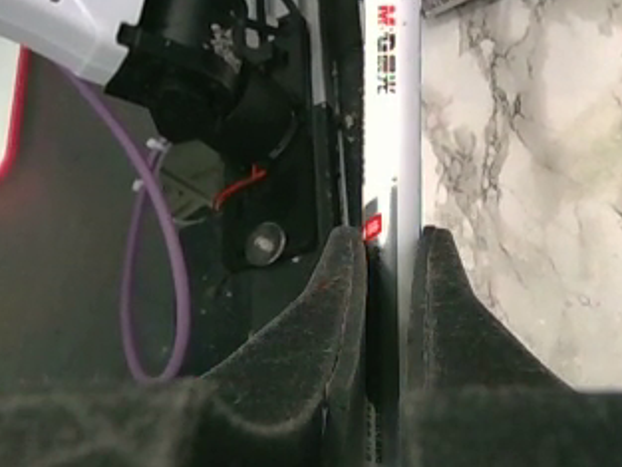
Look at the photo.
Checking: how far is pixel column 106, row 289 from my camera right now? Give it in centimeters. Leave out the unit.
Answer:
59.7
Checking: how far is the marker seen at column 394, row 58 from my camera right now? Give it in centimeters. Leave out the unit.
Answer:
13.0
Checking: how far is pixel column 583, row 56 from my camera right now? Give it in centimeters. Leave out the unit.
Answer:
44.5
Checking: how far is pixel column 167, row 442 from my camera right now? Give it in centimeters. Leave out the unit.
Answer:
3.6
